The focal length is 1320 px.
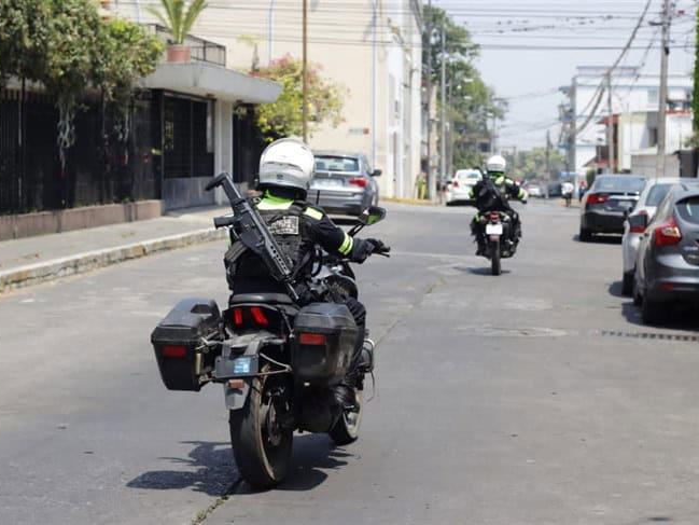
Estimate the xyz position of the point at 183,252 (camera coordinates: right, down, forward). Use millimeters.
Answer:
(-2824, -165, 22485)

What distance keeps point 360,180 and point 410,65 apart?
45.0m

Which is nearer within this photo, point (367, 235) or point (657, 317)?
point (657, 317)

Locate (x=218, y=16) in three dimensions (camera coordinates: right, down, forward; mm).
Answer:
(-5307, -9917, 53348)

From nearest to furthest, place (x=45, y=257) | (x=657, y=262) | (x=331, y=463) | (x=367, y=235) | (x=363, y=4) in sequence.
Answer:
(x=331, y=463), (x=657, y=262), (x=45, y=257), (x=367, y=235), (x=363, y=4)

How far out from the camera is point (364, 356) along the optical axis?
24.7ft

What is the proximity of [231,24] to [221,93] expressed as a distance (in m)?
19.8

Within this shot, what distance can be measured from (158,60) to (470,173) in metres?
24.0

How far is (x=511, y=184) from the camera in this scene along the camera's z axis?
1958 centimetres

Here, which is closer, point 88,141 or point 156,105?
point 88,141

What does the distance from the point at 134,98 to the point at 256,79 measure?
862 cm

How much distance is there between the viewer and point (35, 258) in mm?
18836

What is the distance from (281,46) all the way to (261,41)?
86 cm

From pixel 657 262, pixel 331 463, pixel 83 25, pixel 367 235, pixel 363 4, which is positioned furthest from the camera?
pixel 363 4

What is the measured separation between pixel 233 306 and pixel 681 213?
26.8 feet

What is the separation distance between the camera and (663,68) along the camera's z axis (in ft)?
145

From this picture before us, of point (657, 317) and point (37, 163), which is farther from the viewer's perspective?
point (37, 163)

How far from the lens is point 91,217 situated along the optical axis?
25458 mm

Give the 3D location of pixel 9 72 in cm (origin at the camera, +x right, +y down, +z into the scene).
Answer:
(-535, -298, 2075)

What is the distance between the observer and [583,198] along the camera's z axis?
97.3 ft

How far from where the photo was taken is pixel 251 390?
255 inches

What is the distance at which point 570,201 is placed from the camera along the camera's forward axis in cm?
6656

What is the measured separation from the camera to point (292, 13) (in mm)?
52676
